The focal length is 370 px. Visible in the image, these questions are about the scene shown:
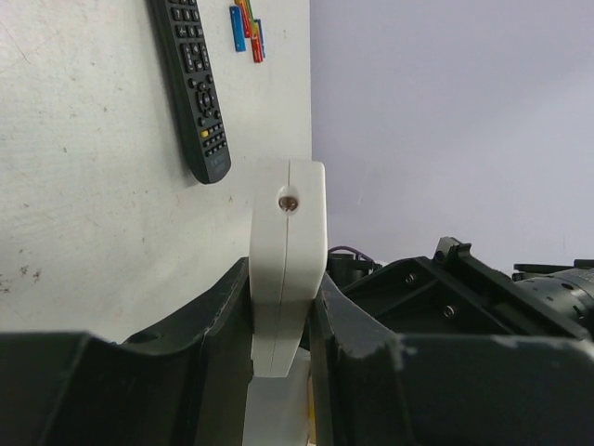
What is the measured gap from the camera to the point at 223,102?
0.37 meters

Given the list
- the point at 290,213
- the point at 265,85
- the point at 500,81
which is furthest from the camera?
the point at 500,81

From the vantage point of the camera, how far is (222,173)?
31.5 cm

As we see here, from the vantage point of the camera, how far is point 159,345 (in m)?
0.07

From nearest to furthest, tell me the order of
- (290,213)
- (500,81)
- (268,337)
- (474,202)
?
(290,213)
(268,337)
(500,81)
(474,202)

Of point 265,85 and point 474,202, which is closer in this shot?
point 265,85

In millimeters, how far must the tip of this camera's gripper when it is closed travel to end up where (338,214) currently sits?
697

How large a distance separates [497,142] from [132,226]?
72.2cm

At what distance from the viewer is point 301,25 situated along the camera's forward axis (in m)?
0.65

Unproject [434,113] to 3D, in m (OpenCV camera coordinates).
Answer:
(0.283, -0.229, 0.734)

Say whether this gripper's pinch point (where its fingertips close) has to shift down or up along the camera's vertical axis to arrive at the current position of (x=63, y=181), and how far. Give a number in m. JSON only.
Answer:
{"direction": "up", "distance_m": 0.041}

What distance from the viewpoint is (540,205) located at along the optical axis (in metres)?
0.74

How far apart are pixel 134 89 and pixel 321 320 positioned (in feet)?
0.72

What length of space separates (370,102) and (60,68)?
2.163ft

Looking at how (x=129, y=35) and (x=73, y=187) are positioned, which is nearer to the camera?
(x=73, y=187)

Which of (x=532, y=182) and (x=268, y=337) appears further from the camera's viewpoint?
(x=532, y=182)

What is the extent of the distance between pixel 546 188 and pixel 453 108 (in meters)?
0.25

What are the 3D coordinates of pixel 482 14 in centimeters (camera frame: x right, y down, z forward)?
(34.8, -39.6, 67.1)

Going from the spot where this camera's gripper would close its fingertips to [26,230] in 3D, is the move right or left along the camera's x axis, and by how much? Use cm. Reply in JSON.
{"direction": "left", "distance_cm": 12.2}

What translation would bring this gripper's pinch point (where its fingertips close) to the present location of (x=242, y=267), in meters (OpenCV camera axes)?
(-0.014, -0.002, -0.015)

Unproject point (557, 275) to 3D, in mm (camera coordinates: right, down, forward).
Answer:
(161, 30, 221)

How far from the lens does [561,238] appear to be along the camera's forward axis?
0.74 m

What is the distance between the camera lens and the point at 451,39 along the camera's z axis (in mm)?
693

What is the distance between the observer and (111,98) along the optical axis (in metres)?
0.22

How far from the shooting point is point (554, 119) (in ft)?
2.26

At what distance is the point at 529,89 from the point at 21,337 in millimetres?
849

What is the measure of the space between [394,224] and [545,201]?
0.30m
